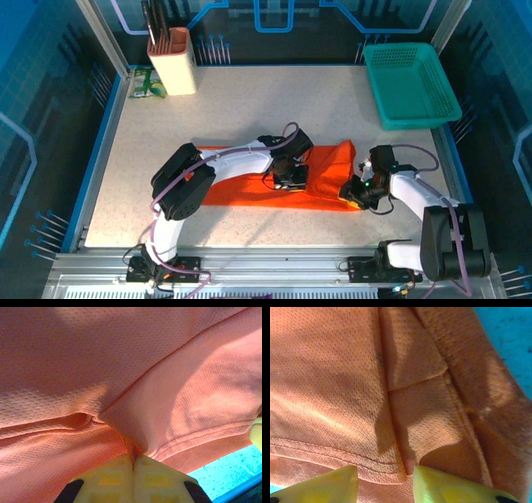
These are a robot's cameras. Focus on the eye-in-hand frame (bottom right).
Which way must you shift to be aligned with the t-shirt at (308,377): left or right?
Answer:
left
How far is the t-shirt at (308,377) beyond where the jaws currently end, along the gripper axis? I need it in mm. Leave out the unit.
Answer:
15
